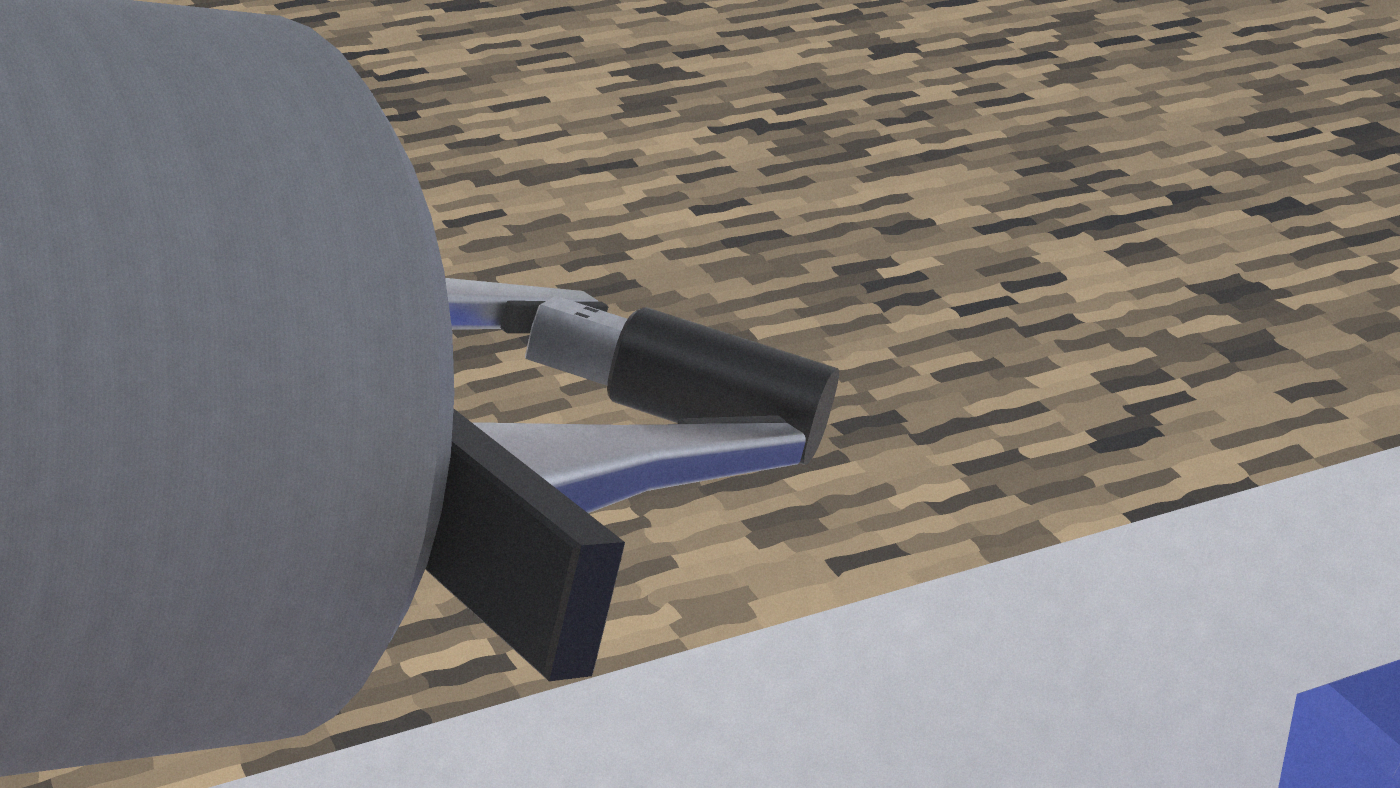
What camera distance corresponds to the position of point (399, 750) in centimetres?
61.7

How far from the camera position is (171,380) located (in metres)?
0.187

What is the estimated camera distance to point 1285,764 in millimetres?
439

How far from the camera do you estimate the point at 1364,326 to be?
2.650 meters

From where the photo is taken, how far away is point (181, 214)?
0.627ft

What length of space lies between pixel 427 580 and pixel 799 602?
378 mm

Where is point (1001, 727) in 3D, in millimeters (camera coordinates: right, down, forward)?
(89, 99, 630)

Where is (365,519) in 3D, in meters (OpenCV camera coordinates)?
(-0.032, 0.012, 0.202)

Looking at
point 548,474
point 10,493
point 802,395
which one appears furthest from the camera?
point 802,395

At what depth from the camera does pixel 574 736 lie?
0.624m

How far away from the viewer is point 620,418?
243.8 centimetres

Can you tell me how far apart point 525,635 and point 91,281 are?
52 mm

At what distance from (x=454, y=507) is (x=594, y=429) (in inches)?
1.20

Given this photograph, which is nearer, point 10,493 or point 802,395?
point 10,493

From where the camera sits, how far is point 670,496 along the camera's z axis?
7.547 feet

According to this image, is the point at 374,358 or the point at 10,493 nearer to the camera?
the point at 10,493

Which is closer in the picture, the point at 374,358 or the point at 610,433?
the point at 374,358

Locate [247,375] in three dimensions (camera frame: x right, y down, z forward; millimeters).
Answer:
(-41, -2, 192)

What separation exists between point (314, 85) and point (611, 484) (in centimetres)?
5.3

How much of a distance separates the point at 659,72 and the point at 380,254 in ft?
10.397

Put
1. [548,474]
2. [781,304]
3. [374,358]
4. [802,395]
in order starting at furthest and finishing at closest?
[781,304], [802,395], [548,474], [374,358]

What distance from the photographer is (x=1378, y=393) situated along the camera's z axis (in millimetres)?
2509

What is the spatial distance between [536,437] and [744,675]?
0.428 metres
